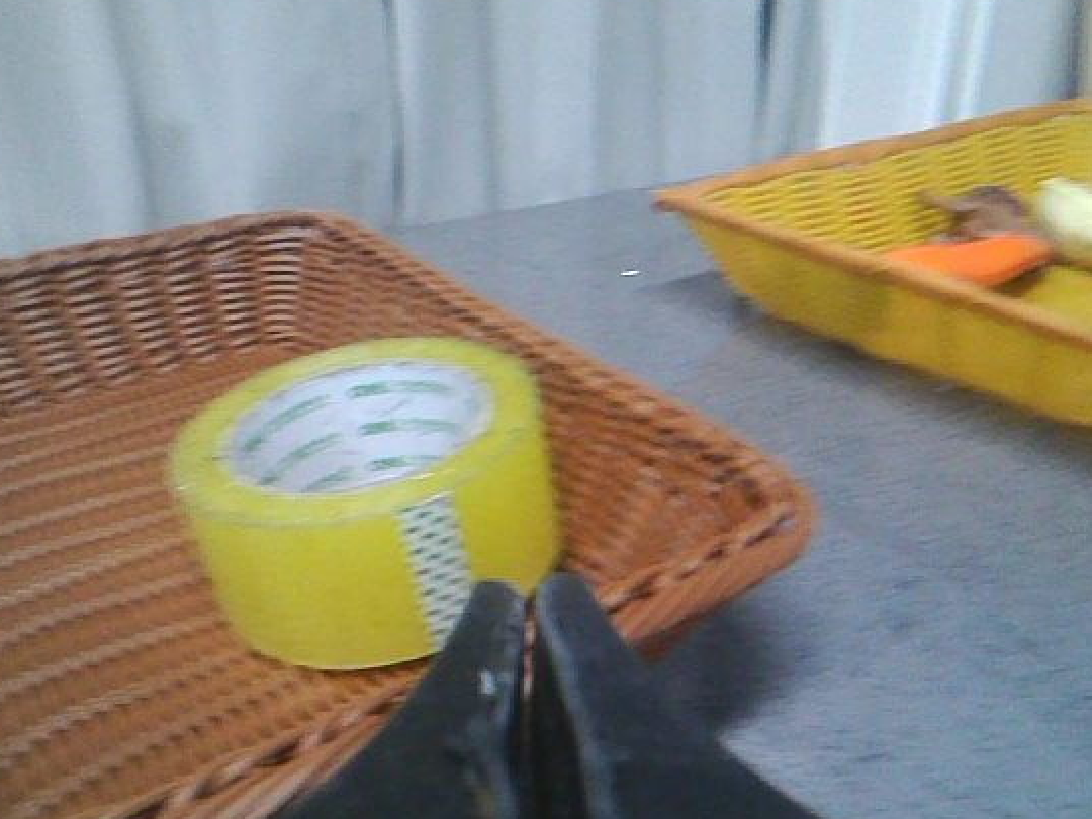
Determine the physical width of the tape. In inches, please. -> 4.0
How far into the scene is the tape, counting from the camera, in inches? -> 10.2
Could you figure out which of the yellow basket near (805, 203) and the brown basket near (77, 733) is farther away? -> yellow basket
